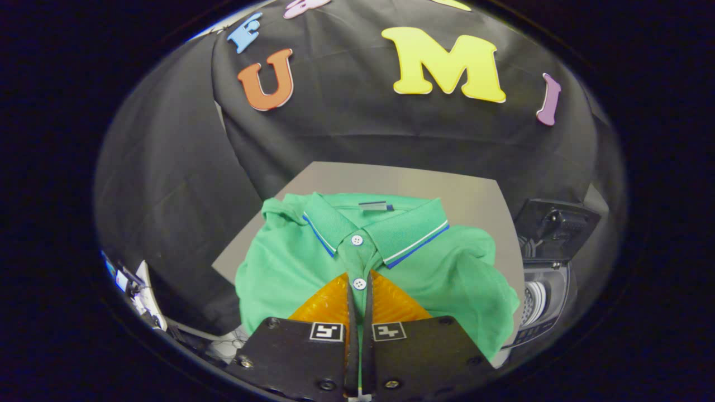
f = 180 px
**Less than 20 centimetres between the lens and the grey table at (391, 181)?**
Nope

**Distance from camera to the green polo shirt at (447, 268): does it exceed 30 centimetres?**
Nope

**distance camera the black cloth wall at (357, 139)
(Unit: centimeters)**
Roughly 60.5 centimetres

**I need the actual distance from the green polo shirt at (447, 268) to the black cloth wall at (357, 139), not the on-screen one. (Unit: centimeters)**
Roughly 57.9 centimetres

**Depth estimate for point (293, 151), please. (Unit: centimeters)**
Roughly 70.0 centimetres

